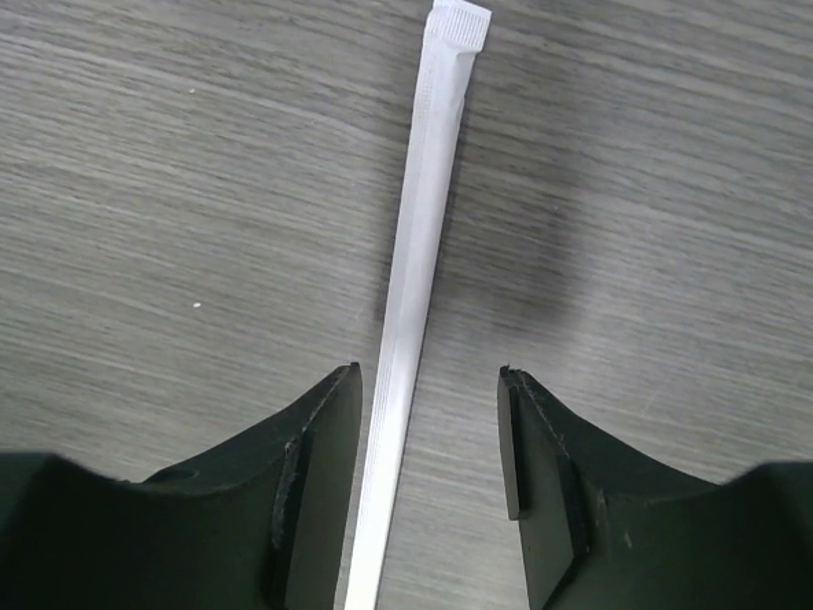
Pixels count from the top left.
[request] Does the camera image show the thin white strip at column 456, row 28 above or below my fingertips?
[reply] Above
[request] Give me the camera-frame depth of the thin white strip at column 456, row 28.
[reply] ~13.0cm
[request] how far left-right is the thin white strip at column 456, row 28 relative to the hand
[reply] Right 0.6cm
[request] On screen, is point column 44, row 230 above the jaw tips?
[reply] Yes
